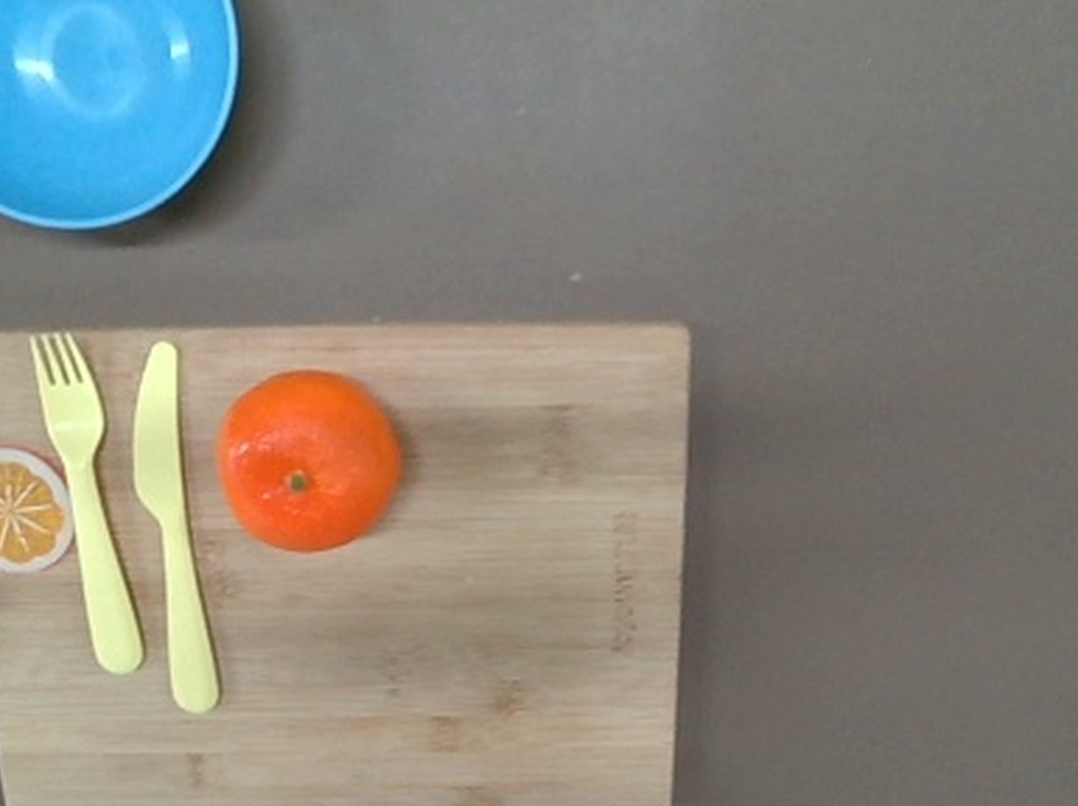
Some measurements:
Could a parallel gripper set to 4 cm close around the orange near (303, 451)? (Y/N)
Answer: N
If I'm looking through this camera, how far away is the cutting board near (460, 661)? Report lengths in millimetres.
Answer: About 512 mm.
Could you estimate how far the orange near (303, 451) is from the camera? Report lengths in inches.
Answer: The orange near (303, 451) sits about 17.0 in away.
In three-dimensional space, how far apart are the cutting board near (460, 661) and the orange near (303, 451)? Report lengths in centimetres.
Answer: The distance is about 13.8 cm.
